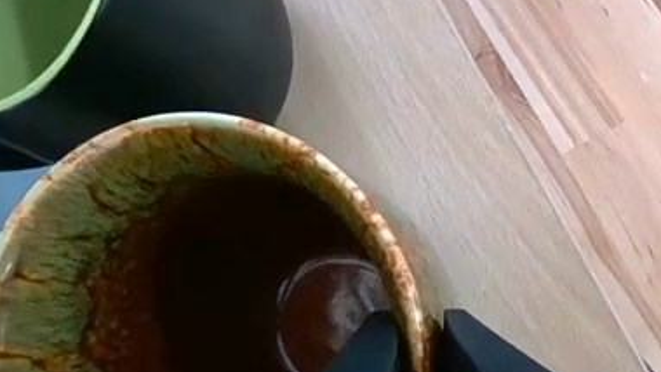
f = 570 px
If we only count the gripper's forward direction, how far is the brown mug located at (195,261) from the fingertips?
1.8 inches

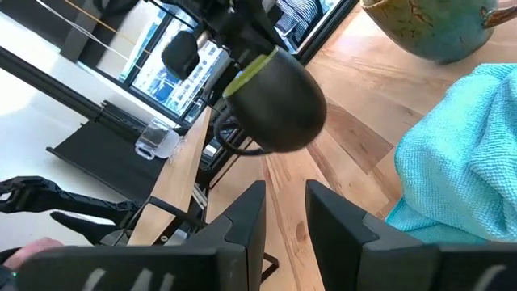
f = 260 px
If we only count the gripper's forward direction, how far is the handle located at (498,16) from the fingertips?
6.4 inches

